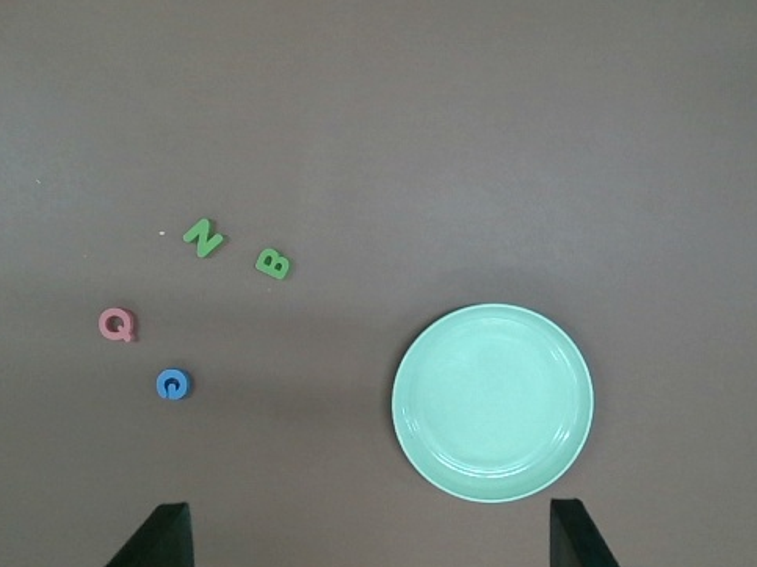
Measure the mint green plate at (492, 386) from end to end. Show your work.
Real size ≈ 19.6 cm
Edges: (394, 403), (593, 403)
Apparent size = 593 - 394 = 199 px
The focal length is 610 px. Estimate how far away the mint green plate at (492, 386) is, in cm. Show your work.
Distance from the camera = focal length · real size / apparent size = 610 · 19.6 / 199 = 60.1 cm
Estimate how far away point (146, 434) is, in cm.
61.7
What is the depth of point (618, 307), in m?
0.611
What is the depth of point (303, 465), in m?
0.619
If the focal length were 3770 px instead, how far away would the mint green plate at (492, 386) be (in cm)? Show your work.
Distance from the camera = focal length · real size / apparent size = 3770 · 19.6 / 199 = 371.3 cm
